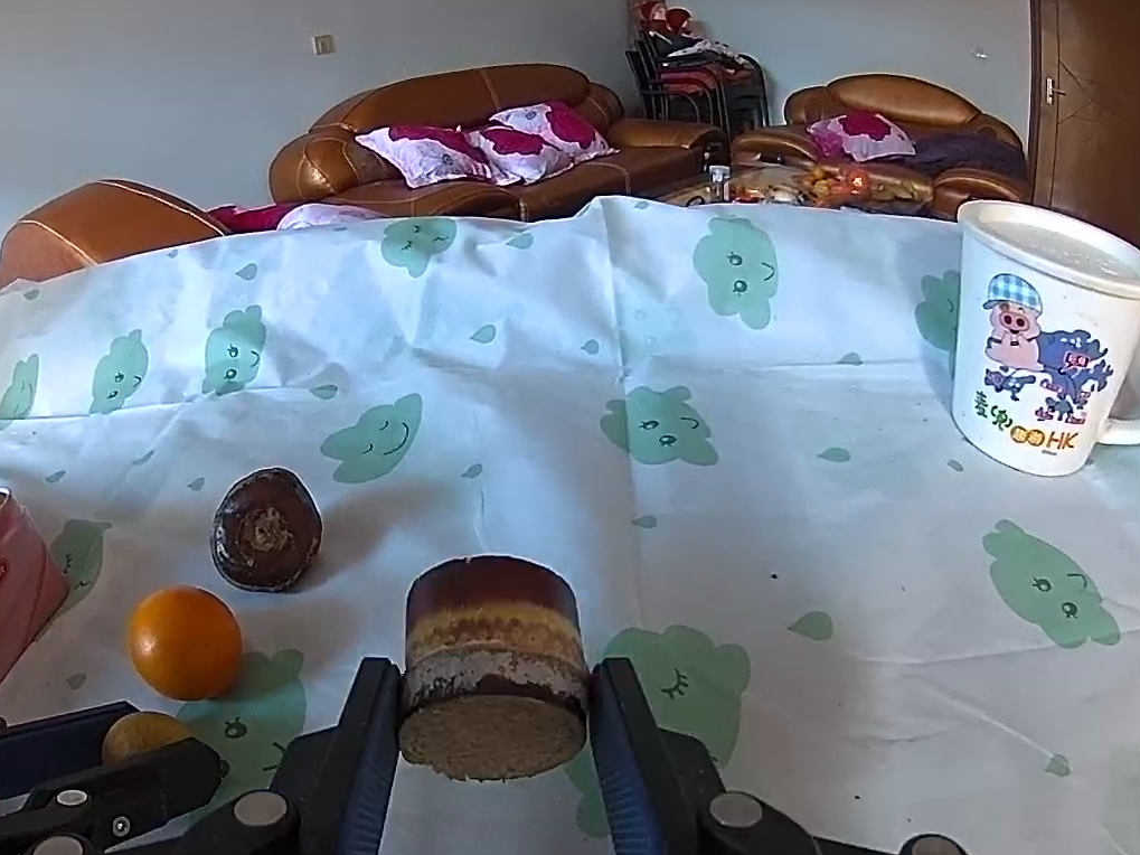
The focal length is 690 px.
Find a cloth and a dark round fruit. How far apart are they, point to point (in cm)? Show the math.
Cloth: pixel (808, 535), depth ≈ 21.5 cm
Dark round fruit: pixel (267, 520), depth ≈ 22.3 cm
Difference across the image ≈ 18.2 cm
Depth difference = 22.3 − 21.5 = 0.8 cm
Distance = √(difference across the image² + depth difference²) = √(18.2² + 0.8²) = 18.2 cm
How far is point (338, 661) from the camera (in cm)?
19.9
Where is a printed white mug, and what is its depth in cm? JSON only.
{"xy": [1056, 308], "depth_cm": 18.0}
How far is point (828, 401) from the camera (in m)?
0.282
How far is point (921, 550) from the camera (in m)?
0.201
